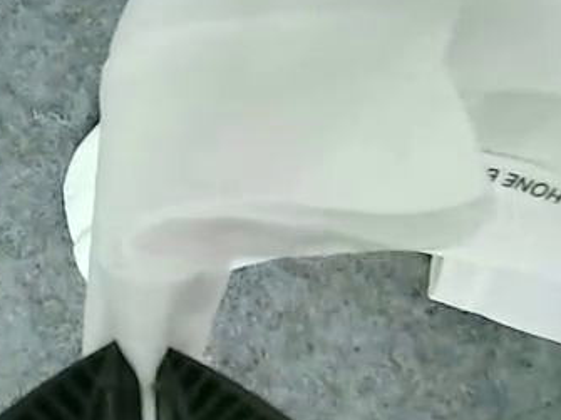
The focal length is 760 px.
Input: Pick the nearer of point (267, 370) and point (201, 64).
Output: Point (201, 64)
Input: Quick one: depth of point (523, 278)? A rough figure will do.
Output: Roughly 19 centimeters
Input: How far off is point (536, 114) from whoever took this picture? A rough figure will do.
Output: Roughly 17 centimeters
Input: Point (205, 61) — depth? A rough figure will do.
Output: Roughly 16 centimeters
